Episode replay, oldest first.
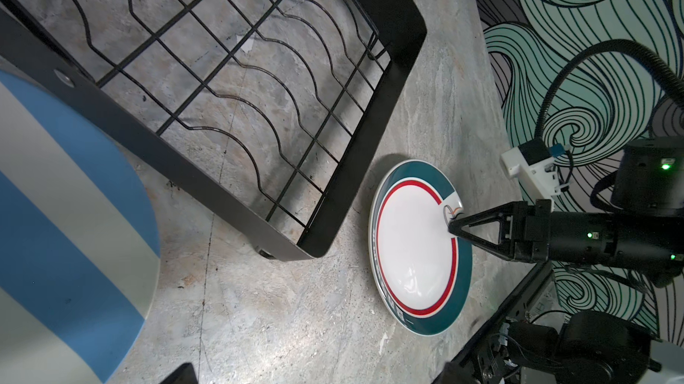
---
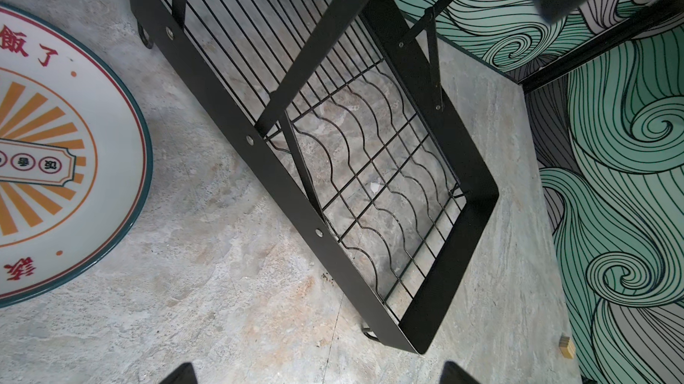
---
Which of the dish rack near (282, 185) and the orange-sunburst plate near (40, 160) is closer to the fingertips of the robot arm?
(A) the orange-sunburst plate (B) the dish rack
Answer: (B)
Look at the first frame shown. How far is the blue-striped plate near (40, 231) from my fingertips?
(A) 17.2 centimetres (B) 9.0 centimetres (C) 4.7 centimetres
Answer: (A)
